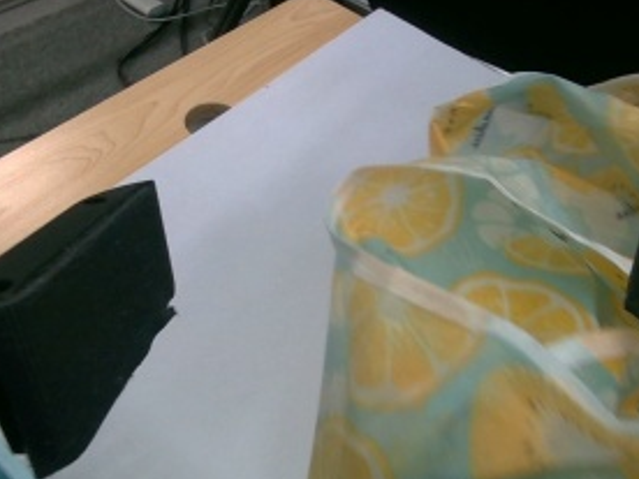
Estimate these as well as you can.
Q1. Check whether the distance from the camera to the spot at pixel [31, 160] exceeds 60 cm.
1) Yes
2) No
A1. 2) No

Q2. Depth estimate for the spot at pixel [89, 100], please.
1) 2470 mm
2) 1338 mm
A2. 2) 1338 mm

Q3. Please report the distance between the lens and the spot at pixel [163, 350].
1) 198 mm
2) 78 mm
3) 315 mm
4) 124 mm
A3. 3) 315 mm

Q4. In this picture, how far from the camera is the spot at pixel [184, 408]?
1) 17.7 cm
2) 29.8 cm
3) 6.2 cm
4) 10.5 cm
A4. 2) 29.8 cm

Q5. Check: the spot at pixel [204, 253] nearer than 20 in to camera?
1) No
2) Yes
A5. 2) Yes

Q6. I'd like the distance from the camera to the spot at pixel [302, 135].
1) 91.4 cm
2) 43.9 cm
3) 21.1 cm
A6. 2) 43.9 cm

